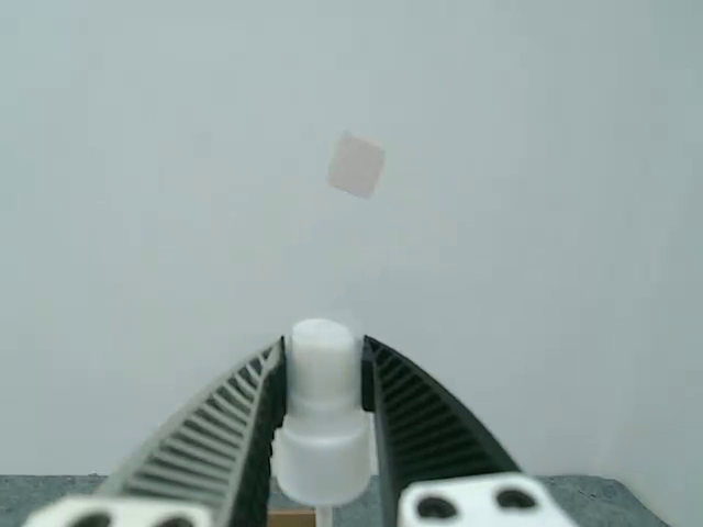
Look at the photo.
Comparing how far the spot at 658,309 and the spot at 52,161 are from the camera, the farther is the spot at 658,309.
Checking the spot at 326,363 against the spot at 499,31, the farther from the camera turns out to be the spot at 499,31.
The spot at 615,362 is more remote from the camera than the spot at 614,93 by 14 centimeters.
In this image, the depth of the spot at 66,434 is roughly 54 centimeters.
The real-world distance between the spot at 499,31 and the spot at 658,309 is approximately 48 centimeters.
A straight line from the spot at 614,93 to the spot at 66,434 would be 75 centimeters long.
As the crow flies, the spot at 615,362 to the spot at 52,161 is 78 centimeters.
